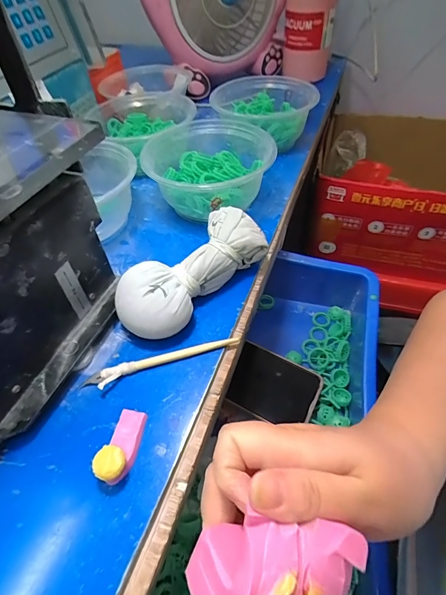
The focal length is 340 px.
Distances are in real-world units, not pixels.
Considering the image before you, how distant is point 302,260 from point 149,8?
0.431 m

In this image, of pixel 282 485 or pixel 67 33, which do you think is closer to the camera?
pixel 282 485

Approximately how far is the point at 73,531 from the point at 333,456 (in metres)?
0.151

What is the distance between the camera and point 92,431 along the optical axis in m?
0.230

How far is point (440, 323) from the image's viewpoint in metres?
0.280

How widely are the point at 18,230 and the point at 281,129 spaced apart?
0.345 m

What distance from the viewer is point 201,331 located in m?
0.277

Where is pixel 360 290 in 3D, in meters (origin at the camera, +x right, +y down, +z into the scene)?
(0.168, -0.009, 0.417)

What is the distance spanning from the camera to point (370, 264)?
669 millimetres

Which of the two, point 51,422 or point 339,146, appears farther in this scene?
point 339,146

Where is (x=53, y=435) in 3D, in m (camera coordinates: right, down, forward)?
(-0.113, 0.092, 0.230)

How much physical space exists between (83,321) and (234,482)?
0.174 metres

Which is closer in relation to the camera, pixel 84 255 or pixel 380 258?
pixel 84 255

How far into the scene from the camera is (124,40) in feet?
2.543

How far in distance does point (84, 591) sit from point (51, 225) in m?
0.204

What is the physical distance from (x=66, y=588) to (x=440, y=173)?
0.911 m

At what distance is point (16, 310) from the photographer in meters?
0.212

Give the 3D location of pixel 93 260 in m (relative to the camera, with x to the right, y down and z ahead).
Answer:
(-0.101, -0.029, 0.269)

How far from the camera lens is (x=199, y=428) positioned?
0.759 ft

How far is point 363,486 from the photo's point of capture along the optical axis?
14.8cm

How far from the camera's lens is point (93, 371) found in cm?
26.0

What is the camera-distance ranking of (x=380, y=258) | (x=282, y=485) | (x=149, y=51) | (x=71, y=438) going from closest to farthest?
(x=282, y=485)
(x=71, y=438)
(x=380, y=258)
(x=149, y=51)

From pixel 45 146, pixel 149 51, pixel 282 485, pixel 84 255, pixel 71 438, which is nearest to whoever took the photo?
pixel 282 485
